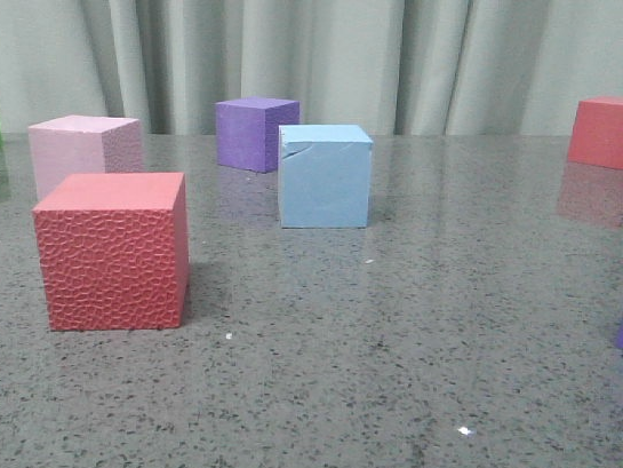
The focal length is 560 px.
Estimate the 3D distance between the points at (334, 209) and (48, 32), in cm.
45.8
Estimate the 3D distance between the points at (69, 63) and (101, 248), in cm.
50.4
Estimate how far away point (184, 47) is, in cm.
67.8
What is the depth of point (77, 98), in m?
0.68
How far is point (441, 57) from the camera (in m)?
0.66
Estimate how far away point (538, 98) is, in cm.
73.6
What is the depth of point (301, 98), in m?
0.76
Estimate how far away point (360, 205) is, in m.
0.38
